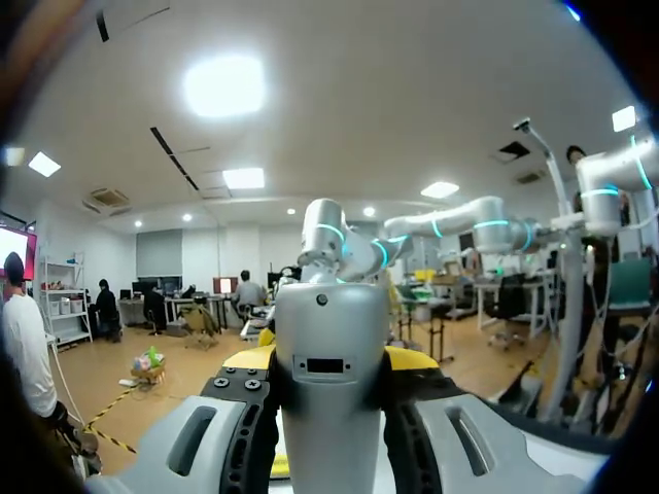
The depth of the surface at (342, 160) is 280.6 centimeters.
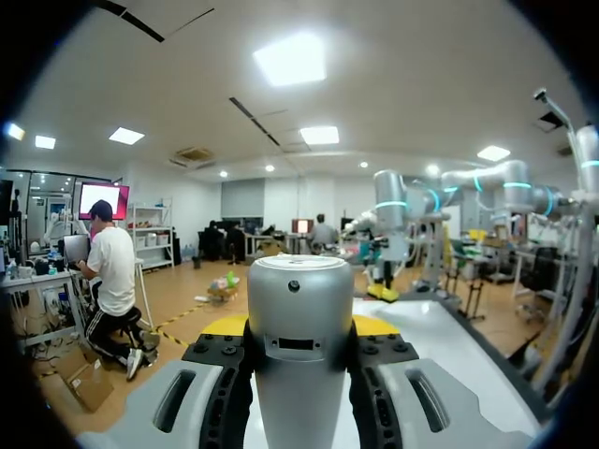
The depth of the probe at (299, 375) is 6.9 centimeters.
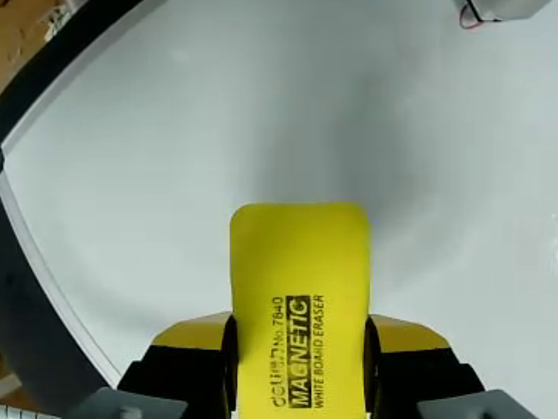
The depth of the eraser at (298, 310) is 10.0 centimeters.
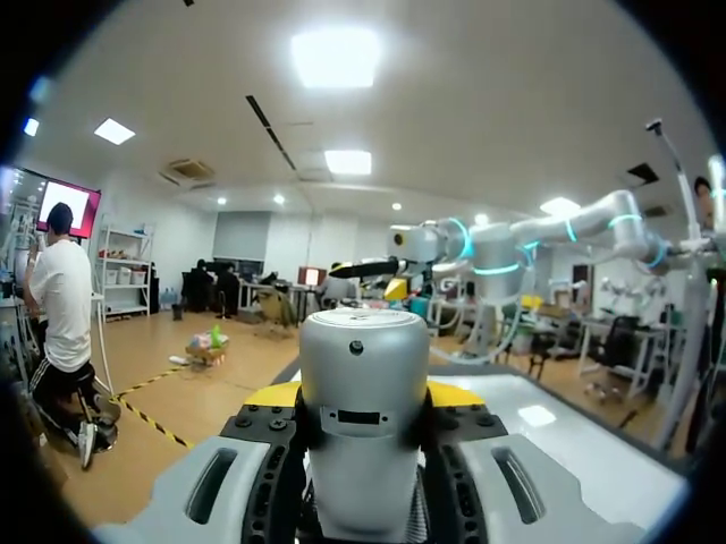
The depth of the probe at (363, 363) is 7.4 centimeters.
